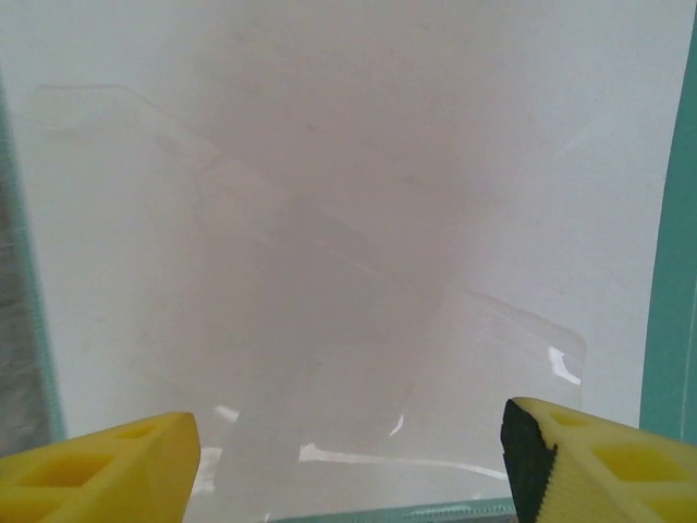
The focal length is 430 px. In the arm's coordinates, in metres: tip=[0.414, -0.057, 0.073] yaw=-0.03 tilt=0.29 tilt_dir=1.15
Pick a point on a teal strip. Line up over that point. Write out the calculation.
Teal strip: at (669, 394)
Spot straight below the gripper: (331, 331)
Error right in the image ≈ 0.130 m
Error up in the image ≈ -0.031 m
Image right, in the arm's axes = (cos(yaw), sin(yaw)) = (cos(-0.03), sin(-0.03)) = (1.000, -0.030)
Image up, in the arm's axes = (-sin(yaw), cos(yaw)) = (0.030, 1.000)
Move = error right × image right + error up × image up = 0.130 × (1.000, -0.030) + (-0.031) × (0.030, 1.000) = (0.129, -0.035) m
Target = tip + move = (0.414, -0.057) + (0.129, -0.035) = (0.543, -0.092) m
Length of the move = √(0.129² + (-0.035)²) = 0.134 m
Lined up already (within 0.02 m)? 0.134 ≥ 0.02, so no
